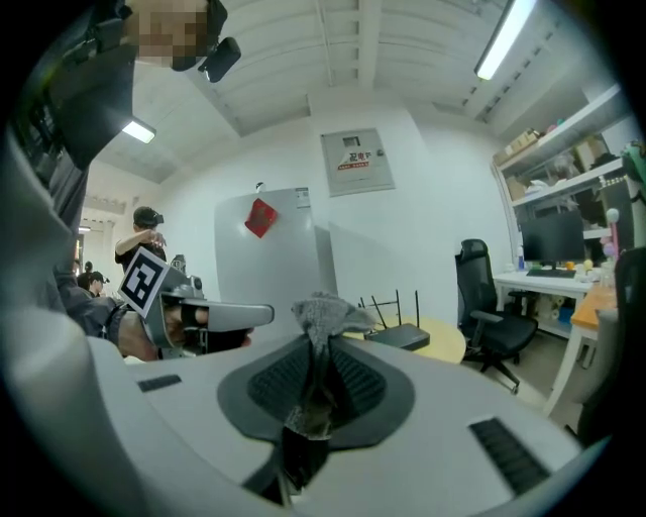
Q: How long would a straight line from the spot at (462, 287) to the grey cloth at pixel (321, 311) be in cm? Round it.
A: About 141 centimetres
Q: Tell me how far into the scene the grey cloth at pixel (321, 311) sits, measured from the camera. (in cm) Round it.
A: About 10 centimetres
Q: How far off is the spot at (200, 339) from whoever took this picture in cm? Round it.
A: About 14 centimetres
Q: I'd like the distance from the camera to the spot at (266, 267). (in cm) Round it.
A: About 70 centimetres
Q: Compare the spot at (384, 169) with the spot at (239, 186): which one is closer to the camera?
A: The spot at (384, 169)
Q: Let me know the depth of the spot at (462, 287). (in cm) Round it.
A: About 95 centimetres
